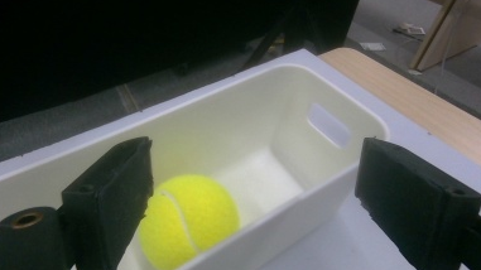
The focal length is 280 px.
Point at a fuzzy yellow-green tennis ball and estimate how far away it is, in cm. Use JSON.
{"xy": [191, 218], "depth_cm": 16.6}
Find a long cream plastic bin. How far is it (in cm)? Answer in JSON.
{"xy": [265, 130], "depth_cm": 24.8}
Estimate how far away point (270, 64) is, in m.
0.37
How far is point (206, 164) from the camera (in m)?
0.23
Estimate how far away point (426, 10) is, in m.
1.93
